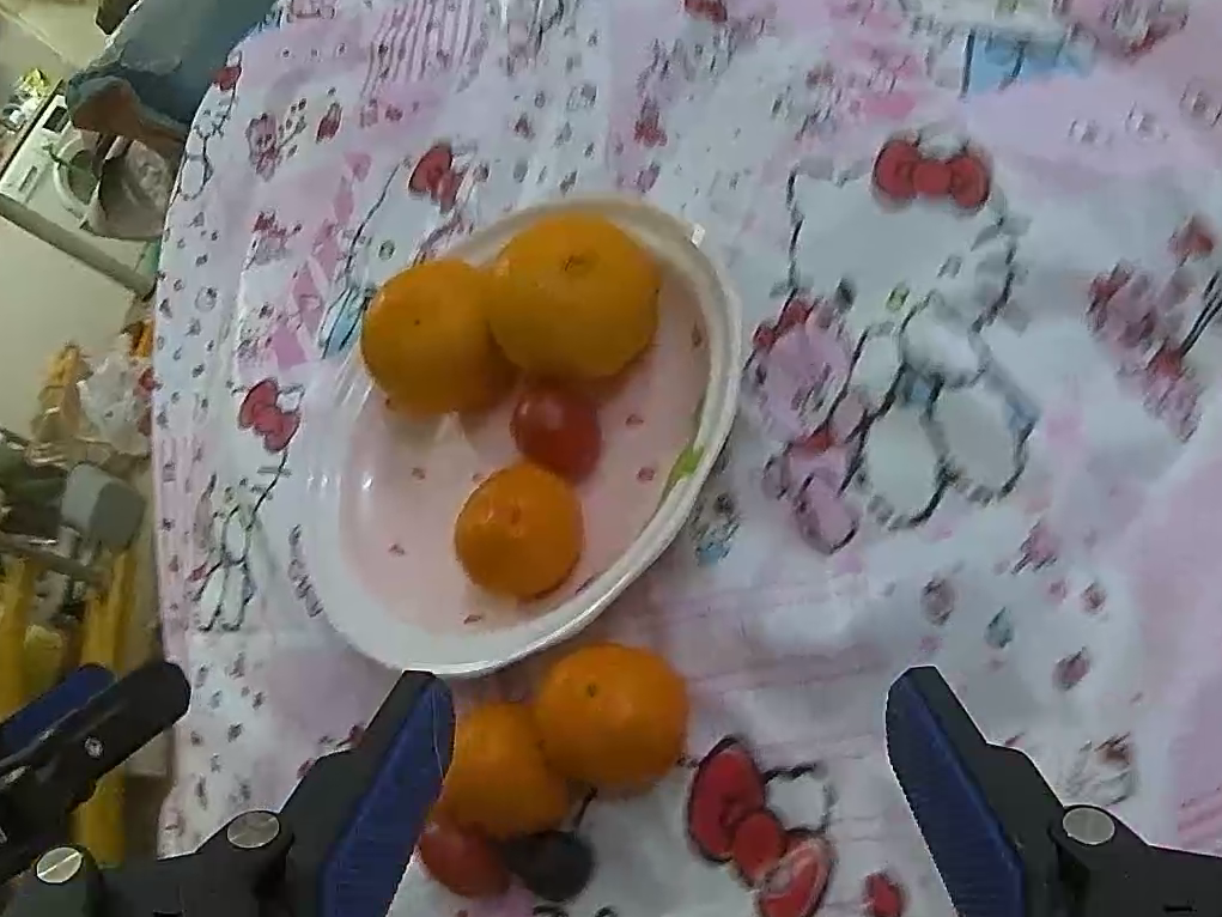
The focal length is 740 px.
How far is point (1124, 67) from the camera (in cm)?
19.2
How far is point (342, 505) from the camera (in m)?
0.292
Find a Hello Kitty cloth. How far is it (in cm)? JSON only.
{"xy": [1154, 128], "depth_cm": 18.2}
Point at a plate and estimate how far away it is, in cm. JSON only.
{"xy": [383, 479], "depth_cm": 30.4}
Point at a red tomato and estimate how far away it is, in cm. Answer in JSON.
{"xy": [555, 425], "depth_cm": 24.9}
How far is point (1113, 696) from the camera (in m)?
0.147
